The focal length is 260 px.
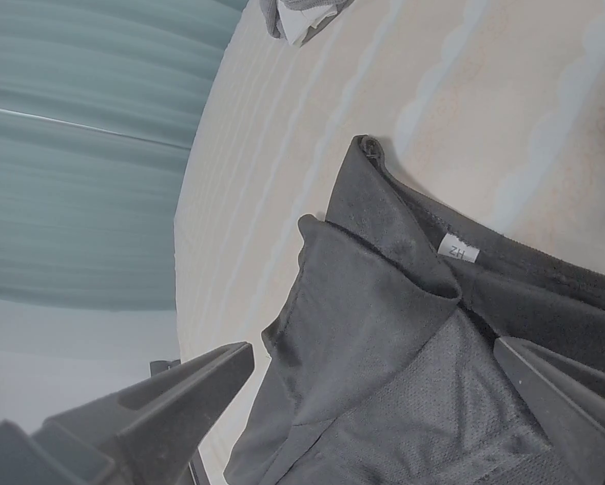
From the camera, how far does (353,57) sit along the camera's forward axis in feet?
0.62

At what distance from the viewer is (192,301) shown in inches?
27.99

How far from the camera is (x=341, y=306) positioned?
162 millimetres

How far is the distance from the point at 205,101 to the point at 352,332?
1.52 metres

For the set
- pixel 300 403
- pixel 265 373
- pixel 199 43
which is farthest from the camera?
pixel 199 43

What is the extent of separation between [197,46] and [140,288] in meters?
1.85

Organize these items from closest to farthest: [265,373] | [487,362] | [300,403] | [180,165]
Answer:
[487,362] → [300,403] → [265,373] → [180,165]

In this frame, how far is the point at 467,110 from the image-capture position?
10.5 centimetres

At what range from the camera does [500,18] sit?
0.271ft

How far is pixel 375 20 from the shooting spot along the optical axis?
0.17 meters

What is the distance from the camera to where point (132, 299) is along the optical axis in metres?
2.19

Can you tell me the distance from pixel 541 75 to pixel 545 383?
123 millimetres

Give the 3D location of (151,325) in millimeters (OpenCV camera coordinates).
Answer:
(-1377, 746, 2288)

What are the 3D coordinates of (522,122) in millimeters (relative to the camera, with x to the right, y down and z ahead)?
(94, -52, 82)

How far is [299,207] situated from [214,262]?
32.1cm

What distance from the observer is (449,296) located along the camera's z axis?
0.332ft

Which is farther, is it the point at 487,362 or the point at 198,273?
the point at 198,273

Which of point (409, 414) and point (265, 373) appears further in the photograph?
point (265, 373)

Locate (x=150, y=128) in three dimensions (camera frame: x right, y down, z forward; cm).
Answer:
(-85.5, -58.3, 132.2)

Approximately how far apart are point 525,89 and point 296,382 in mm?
245

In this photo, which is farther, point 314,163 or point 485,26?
point 314,163

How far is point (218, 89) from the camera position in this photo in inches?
32.50

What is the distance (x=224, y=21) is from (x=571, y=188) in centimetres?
151.9
